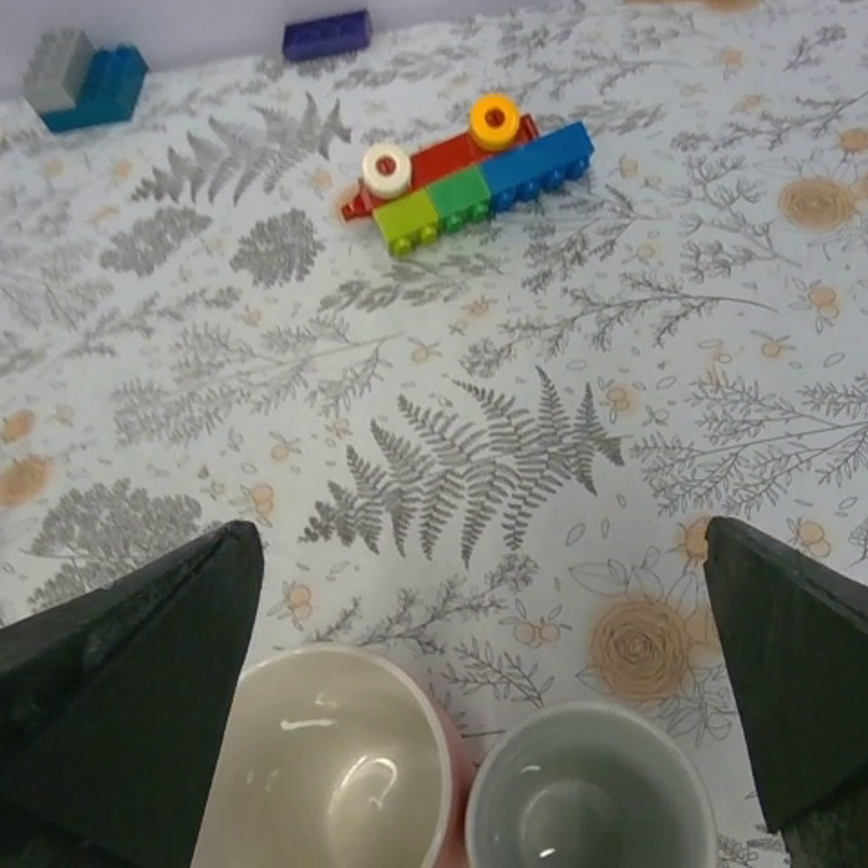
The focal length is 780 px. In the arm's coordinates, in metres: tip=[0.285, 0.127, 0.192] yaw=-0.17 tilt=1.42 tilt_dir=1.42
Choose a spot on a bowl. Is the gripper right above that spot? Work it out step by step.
Bowl: pixel (586, 800)
Spot straight below the gripper: (566, 732)
Error right in the picture ≈ 0.006 m
Error up in the picture ≈ -0.025 m
Picture right, in the arm's axes = (cos(yaw), sin(yaw)) = (cos(-0.17), sin(-0.17)) = (0.986, -0.169)
Picture up, in the arm's axes = (-sin(yaw), cos(yaw)) = (0.169, 0.986)
Move = error right × picture right + error up × picture up = 0.006 × (0.986, -0.169) + (-0.025) × (0.169, 0.986) = (0.002, -0.026) m
Goal = tip + move = (0.285, 0.127) + (0.002, -0.026) = (0.287, 0.101) m
Distance to move = √(0.002² + (-0.026)²) = 0.026 m
Lined up (within 0.02 m)? 0.026 ≥ 0.02, so no
